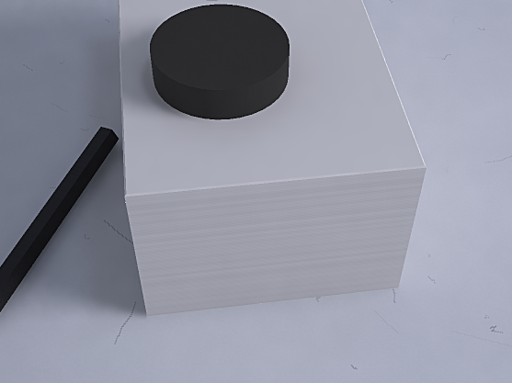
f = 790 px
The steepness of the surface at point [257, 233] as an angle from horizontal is 90°.
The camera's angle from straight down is 43°.
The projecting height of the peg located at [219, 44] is 0.011 meters.
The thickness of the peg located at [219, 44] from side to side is 0.040 meters.
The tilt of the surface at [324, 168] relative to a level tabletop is 0°.
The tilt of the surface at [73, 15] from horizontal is 0°.
